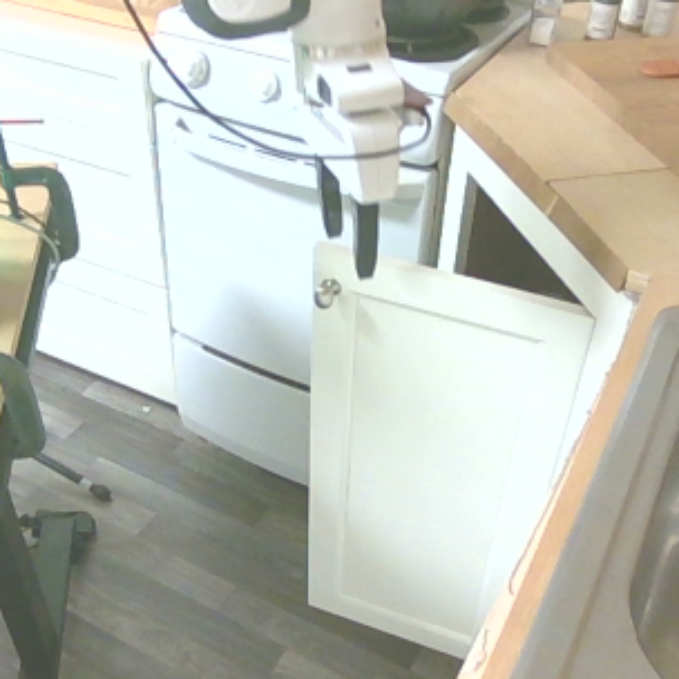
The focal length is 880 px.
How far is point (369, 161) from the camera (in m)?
0.757
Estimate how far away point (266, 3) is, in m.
0.722
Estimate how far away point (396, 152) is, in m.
0.762
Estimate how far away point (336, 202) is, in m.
0.922
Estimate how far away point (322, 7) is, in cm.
74.5
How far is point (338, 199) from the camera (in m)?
0.922
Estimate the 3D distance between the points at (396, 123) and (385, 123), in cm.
1.0
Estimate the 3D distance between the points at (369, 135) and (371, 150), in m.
0.013
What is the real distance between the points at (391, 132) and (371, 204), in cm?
8.6
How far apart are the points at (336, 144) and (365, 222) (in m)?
0.078
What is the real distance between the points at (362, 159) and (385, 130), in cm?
3.1
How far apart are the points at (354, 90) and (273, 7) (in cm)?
9.3
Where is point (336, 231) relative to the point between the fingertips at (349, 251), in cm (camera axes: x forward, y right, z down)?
3.0, -1.4, -2.4
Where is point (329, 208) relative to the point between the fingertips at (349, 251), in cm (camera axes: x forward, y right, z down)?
1.4, -2.1, -4.6
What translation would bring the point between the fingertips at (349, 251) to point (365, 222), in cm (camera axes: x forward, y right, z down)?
-7.6, 1.4, -2.1
